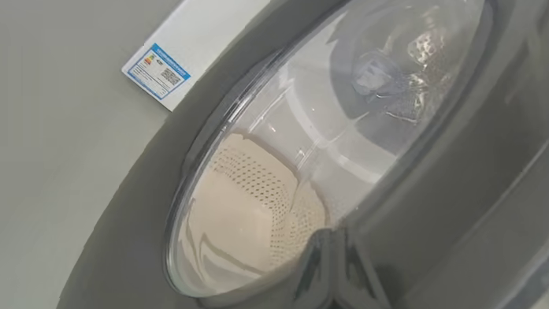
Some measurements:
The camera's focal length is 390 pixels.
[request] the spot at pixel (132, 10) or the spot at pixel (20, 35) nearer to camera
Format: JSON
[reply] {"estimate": "spot at pixel (20, 35)"}
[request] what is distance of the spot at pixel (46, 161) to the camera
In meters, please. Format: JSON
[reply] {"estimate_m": 0.601}
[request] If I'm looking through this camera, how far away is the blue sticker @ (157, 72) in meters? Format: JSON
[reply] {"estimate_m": 0.667}
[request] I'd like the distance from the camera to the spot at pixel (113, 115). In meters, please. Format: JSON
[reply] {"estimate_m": 0.679}
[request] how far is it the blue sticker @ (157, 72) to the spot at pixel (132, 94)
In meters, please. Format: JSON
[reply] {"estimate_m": 0.074}
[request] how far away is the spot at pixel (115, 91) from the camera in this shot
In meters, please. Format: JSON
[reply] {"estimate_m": 0.693}
